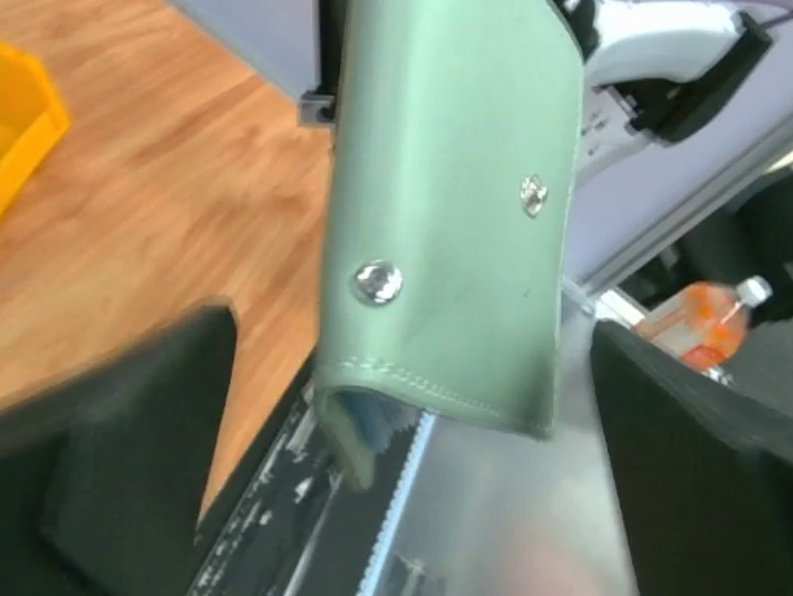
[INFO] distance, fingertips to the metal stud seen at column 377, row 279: 0.044m.
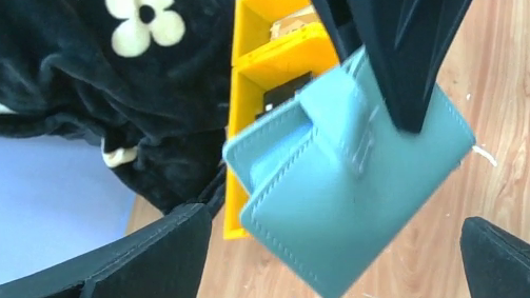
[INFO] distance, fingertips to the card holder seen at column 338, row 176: 0.025m.
